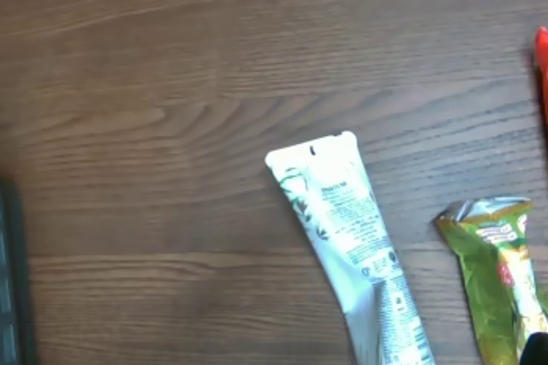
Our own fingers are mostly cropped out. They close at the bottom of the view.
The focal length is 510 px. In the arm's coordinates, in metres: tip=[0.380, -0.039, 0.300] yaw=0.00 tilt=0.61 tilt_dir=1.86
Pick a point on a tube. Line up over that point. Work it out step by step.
Tube: pixel (356, 267)
Spot straight below the gripper: (315, 275)
Offset right in the image ≈ 0.030 m
Offset up in the image ≈ 0.008 m
Image right, in the arm's axes = (cos(yaw), sin(yaw)) = (cos(0.00), sin(0.00)) = (1.000, 0.000)
Image up, in the arm's axes = (-sin(yaw), cos(yaw)) = (0.000, 1.000)
Move = offset right × image right + offset up × image up = 0.030 × (1.000, 0.000) + 0.008 × (0.000, 1.000) = (0.030, 0.008) m
Goal = tip + move = (0.380, -0.039) + (0.030, 0.008) = (0.410, -0.031) m
Distance to move = √(0.030² + 0.008²) = 0.031 m
Lined up before moving (within 0.02 m)? 0.031 ≥ 0.02, so no
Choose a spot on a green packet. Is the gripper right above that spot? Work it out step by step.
Green packet: pixel (503, 296)
Spot straight below the gripper: (315, 275)
Offset right in the image ≈ 0.121 m
Offset up in the image ≈ -0.009 m
Image right, in the arm's axes = (cos(yaw), sin(yaw)) = (cos(0.00), sin(0.00)) = (1.000, 0.000)
Image up, in the arm's axes = (-sin(yaw), cos(yaw)) = (0.000, 1.000)
Move = offset right × image right + offset up × image up = 0.121 × (1.000, 0.000) + (-0.009) × (0.000, 1.000) = (0.121, -0.009) m
Goal = tip + move = (0.380, -0.039) + (0.121, -0.009) = (0.501, -0.048) m
Distance to move = √(0.121² + (-0.009)²) = 0.121 m
Lined up (within 0.02 m)? 0.121 ≥ 0.02, so no
